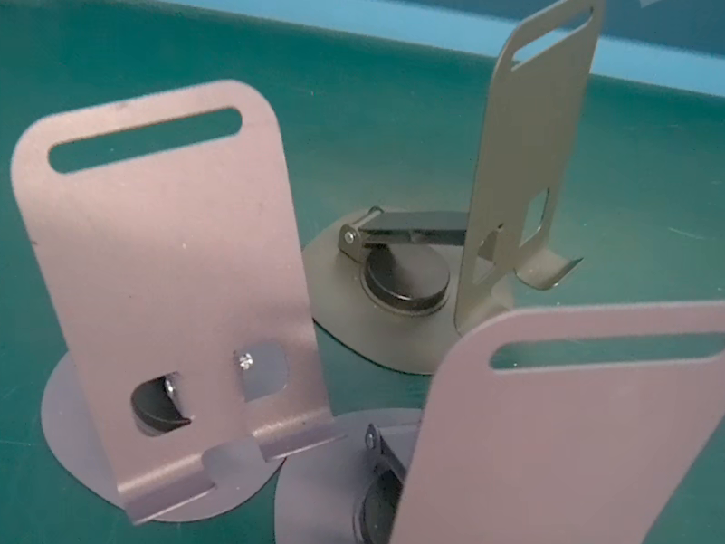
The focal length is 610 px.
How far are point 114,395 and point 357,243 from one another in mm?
134

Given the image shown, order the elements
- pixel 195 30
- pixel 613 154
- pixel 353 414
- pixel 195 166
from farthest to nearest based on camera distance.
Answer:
pixel 195 30 > pixel 613 154 > pixel 353 414 > pixel 195 166

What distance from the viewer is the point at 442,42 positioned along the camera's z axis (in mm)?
396

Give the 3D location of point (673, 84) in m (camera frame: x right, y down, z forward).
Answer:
(0.179, -0.095, 0.402)

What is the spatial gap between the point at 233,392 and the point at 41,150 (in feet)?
0.209

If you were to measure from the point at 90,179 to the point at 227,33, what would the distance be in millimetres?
273

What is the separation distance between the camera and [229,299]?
0.143 meters

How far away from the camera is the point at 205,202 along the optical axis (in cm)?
13.5

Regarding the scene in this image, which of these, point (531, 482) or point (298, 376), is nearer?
point (531, 482)

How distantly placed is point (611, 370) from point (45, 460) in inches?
6.13

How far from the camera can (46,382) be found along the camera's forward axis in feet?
0.617

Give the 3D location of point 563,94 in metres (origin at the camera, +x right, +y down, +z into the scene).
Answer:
(0.056, -0.044, 0.194)

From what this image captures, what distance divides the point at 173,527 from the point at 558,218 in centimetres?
21.5

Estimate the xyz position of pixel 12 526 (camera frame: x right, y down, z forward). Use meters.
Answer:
(-0.099, 0.066, 0.153)

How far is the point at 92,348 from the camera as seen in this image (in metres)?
0.127

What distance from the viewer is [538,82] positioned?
0.179 meters

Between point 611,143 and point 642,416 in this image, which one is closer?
point 642,416

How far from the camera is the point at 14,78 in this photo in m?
0.307

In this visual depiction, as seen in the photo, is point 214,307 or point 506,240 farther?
point 506,240

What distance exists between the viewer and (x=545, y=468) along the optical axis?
110 millimetres

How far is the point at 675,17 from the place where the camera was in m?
0.379

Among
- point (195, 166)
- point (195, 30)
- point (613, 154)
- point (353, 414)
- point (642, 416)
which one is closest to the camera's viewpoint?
point (642, 416)

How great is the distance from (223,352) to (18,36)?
0.275 metres
